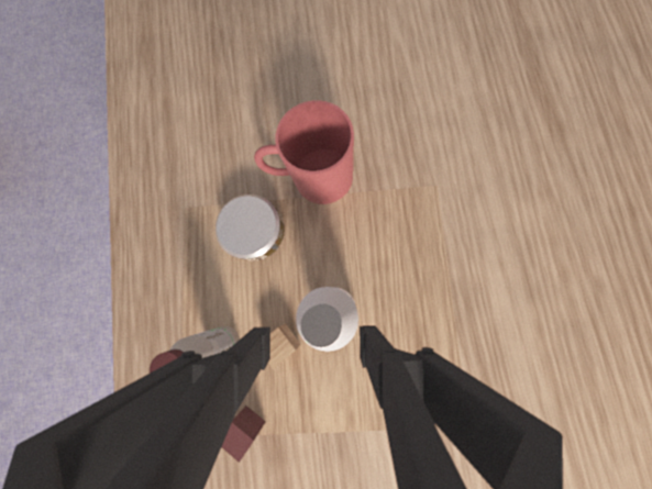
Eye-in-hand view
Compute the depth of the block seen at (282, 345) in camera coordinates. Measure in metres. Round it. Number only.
0.31
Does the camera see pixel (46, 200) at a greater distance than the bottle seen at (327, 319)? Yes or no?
Yes
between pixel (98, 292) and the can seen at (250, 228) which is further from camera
pixel (98, 292)
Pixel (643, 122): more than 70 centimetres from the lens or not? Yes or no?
No
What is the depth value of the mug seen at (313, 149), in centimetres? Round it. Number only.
38
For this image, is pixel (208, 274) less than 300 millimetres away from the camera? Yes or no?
No
